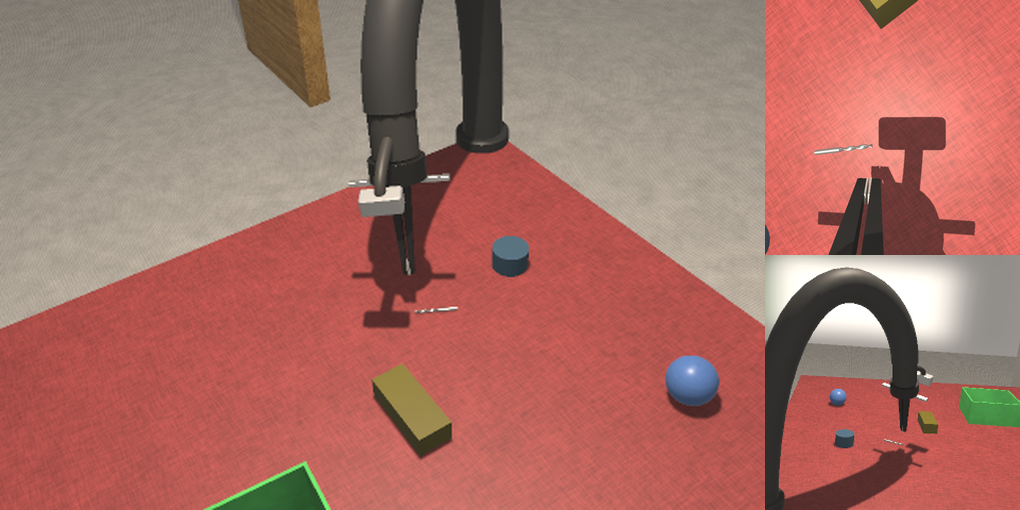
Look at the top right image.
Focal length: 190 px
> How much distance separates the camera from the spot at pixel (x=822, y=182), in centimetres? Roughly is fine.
19 centimetres
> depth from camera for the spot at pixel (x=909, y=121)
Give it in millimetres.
183 millimetres
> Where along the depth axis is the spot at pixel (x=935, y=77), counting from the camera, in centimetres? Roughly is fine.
18 centimetres
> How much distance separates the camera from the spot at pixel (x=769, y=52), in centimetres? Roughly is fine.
19 centimetres
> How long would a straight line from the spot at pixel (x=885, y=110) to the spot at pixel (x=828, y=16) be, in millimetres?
110 millimetres
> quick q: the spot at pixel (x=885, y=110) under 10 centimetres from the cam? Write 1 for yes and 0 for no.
0
